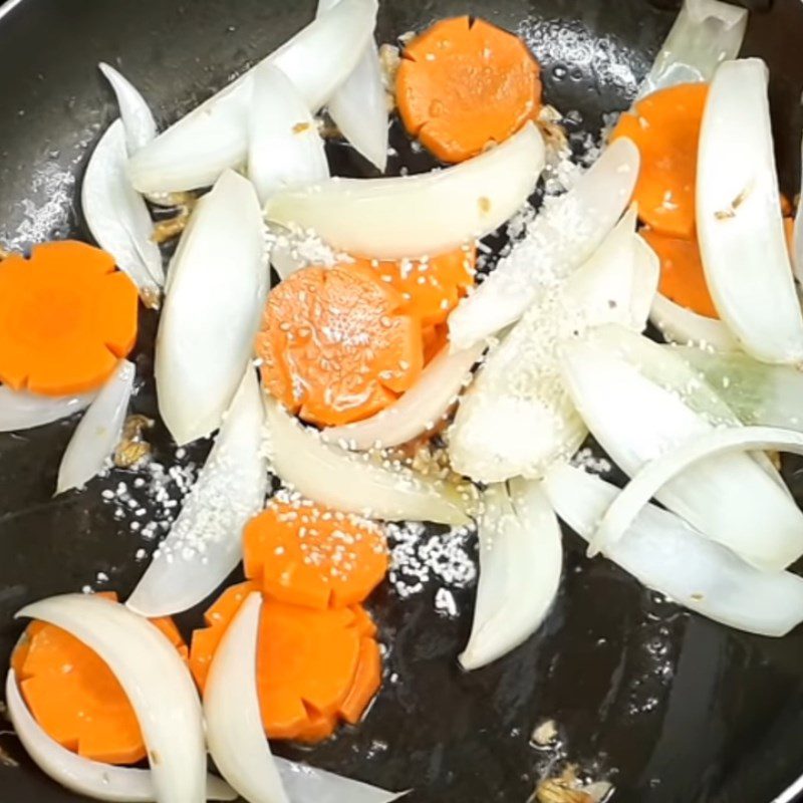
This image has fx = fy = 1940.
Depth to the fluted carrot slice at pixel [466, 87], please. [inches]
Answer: 19.0 in.
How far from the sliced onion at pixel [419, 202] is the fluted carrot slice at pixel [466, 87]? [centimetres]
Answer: 4.8 cm.
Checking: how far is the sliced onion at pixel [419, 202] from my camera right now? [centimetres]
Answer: 45.0 cm.
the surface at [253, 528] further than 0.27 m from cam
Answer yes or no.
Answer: Yes.
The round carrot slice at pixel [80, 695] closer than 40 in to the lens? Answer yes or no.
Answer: Yes.
